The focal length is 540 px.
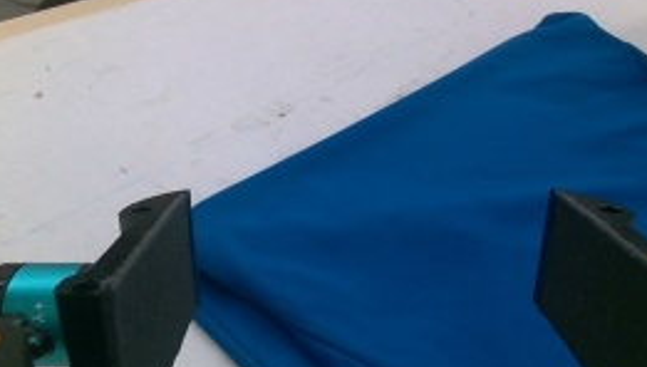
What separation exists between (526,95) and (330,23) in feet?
0.524

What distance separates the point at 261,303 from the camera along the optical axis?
202 millimetres

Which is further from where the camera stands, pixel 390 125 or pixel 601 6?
pixel 601 6

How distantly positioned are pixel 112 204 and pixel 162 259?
7.02 inches

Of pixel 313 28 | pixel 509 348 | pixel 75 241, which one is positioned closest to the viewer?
pixel 509 348

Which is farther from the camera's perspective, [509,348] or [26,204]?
[26,204]

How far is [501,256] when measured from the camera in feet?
0.750

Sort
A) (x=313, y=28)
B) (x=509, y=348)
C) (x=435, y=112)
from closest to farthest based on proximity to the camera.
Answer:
(x=509, y=348), (x=435, y=112), (x=313, y=28)

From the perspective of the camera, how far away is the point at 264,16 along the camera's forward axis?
426 mm

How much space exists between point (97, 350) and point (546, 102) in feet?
1.041

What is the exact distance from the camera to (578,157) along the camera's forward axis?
29.0 centimetres

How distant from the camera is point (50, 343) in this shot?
76 mm

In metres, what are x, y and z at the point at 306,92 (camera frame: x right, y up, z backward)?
(-0.011, 0.055, -0.337)

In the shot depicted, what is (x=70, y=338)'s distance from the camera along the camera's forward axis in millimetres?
72

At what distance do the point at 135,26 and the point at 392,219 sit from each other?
0.272 metres

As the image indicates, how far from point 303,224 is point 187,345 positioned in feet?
0.237

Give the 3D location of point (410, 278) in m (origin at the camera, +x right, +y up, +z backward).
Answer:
(0.035, -0.039, -0.216)

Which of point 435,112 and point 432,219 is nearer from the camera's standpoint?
point 432,219

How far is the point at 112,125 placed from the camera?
30.5 centimetres

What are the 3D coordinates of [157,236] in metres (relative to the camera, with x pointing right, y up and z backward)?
(-0.028, -0.009, -0.089)

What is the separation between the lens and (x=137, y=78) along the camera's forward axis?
13.63 inches

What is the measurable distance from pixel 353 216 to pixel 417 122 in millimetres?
91

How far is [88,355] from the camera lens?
7.2 centimetres
